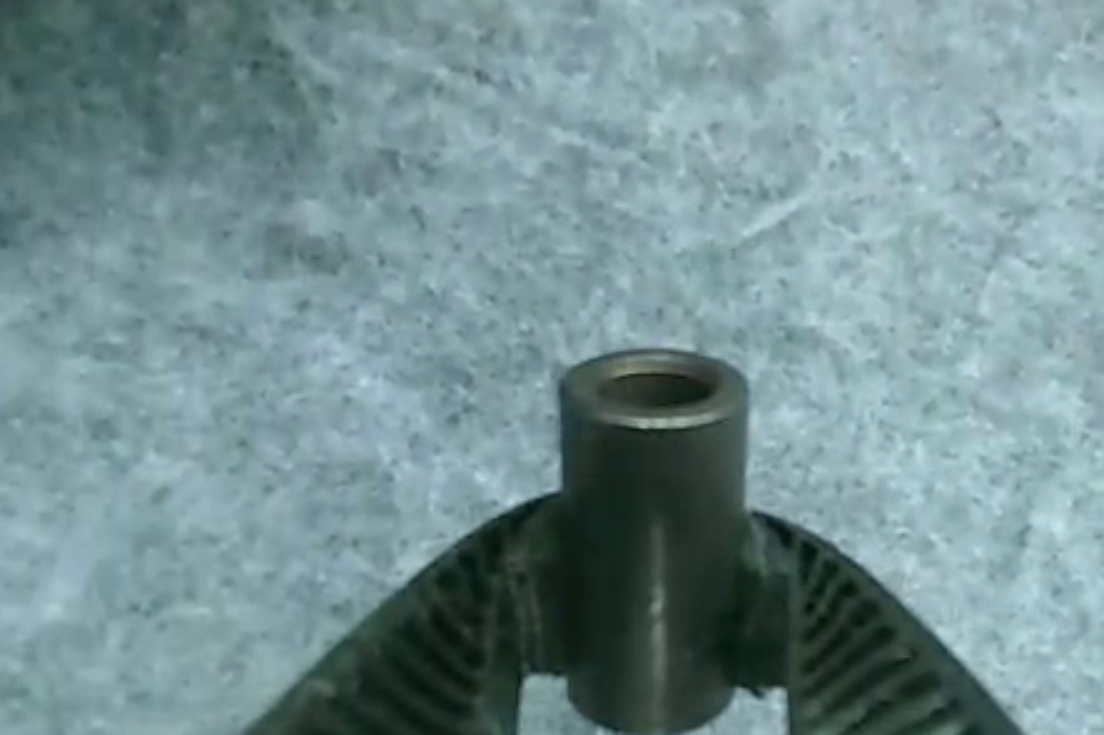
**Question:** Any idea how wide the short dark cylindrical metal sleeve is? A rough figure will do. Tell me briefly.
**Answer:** 2 cm wide.

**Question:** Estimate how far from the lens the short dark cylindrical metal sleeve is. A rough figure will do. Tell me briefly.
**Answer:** That's 11 cm.

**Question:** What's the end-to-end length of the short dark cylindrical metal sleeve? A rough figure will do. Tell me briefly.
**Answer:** 4 cm or so.

